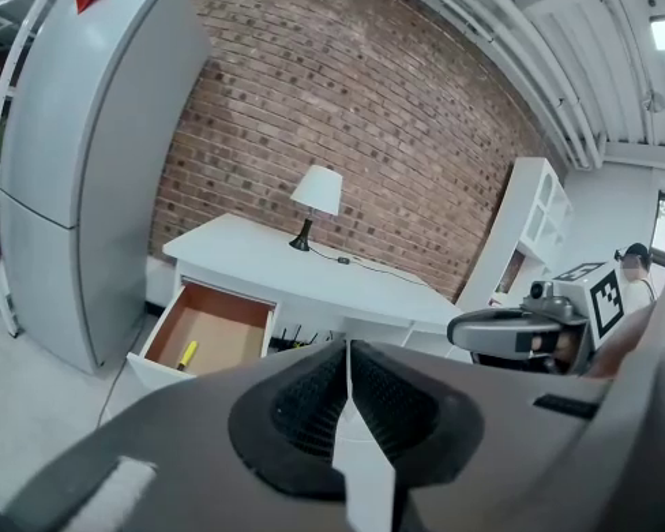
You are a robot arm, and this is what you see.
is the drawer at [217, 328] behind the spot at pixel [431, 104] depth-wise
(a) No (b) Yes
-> a
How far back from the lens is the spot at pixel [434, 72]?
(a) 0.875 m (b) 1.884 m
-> a
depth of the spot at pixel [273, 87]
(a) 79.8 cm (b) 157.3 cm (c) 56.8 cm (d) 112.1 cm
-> a
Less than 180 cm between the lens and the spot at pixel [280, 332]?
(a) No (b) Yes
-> b
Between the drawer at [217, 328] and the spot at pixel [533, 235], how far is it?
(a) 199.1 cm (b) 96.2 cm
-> a
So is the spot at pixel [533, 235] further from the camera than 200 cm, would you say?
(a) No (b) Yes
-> a
